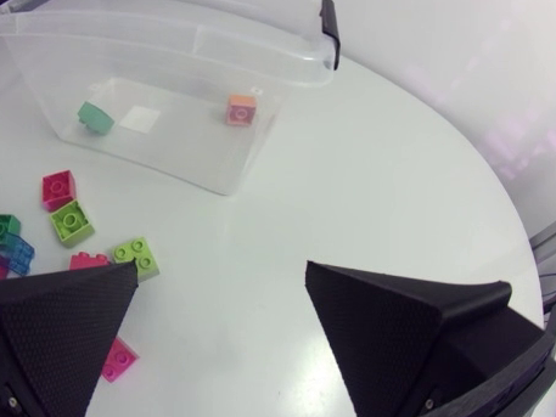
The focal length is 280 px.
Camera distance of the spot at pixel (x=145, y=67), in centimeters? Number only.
14.5
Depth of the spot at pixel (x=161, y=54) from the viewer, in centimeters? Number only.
13.3
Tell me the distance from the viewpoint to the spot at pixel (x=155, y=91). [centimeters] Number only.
16.6
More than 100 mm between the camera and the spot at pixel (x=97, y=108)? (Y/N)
Y.
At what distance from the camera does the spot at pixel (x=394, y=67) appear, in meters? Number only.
0.527
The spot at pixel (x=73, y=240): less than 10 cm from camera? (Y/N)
N.
